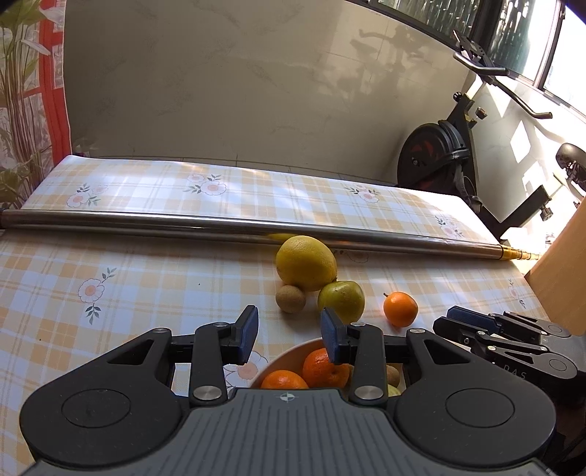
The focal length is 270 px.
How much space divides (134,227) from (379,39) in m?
1.415

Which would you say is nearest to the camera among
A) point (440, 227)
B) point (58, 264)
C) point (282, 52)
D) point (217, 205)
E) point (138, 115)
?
point (58, 264)

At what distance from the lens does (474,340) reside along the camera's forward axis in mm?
176

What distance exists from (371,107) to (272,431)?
1550mm

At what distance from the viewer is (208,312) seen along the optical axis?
0.250 metres

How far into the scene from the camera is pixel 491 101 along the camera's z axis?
98.5cm

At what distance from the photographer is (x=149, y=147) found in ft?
4.224

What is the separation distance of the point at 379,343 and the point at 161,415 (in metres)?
0.072

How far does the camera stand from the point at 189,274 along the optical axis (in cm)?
27.5

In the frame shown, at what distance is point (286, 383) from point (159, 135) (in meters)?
1.449

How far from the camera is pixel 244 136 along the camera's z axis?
4.413ft

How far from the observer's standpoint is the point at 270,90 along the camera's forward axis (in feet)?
3.902

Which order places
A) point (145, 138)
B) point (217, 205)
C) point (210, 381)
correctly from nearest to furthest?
point (210, 381)
point (217, 205)
point (145, 138)

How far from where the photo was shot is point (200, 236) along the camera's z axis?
11.85 inches

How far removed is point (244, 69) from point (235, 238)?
45.68 inches

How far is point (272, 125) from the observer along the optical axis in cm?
132.6

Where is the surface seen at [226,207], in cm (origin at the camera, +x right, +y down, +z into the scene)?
(-8.5, -5.6, 36.8)

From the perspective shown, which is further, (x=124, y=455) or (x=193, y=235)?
(x=193, y=235)

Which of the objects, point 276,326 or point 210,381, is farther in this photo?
point 276,326

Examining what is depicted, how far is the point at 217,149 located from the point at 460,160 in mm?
1214

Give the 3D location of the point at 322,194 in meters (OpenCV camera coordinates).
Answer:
(0.057, -0.088, 0.447)

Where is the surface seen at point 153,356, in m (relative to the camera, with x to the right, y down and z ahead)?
(-0.043, 0.035, 0.075)

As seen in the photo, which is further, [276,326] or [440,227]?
[440,227]
